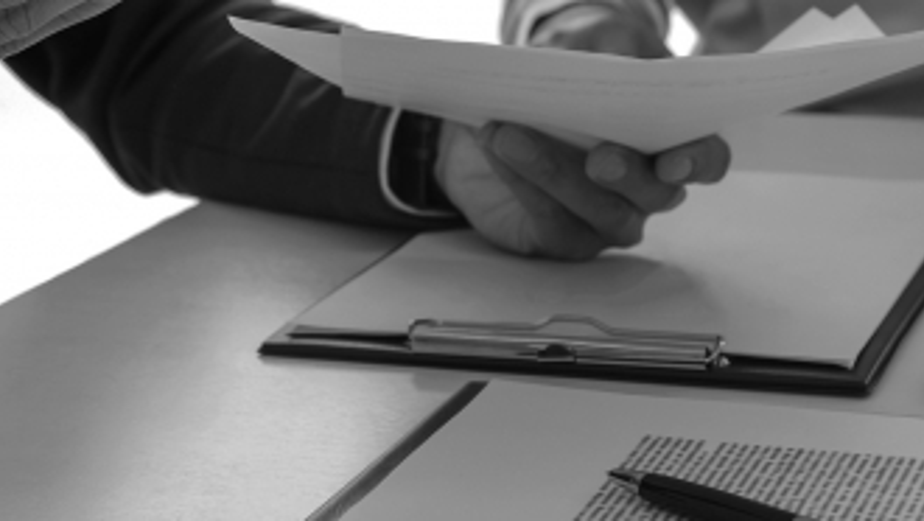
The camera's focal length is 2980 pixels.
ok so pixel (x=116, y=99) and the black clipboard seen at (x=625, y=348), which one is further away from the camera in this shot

pixel (x=116, y=99)

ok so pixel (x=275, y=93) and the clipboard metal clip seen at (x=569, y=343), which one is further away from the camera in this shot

pixel (x=275, y=93)

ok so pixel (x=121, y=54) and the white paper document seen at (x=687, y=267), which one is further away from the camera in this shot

pixel (x=121, y=54)

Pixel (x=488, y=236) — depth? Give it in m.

1.289

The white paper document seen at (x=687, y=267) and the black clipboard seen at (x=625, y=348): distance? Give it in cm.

15.0

